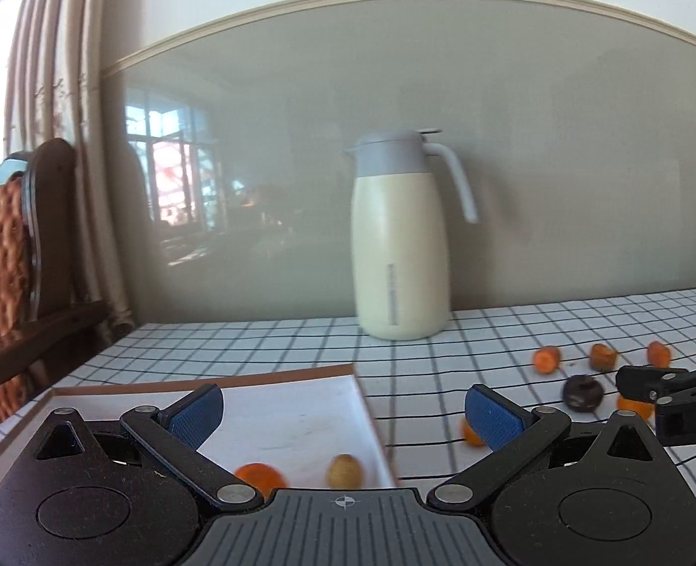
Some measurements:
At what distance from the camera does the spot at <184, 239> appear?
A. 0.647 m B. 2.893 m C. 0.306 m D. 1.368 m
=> A
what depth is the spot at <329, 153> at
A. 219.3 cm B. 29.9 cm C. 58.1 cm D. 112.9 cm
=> C
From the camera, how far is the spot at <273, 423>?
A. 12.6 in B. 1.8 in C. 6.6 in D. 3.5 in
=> A
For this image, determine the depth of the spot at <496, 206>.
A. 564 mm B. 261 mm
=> A
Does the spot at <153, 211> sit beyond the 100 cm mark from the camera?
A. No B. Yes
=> A
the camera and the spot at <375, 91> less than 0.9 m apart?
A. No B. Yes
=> B
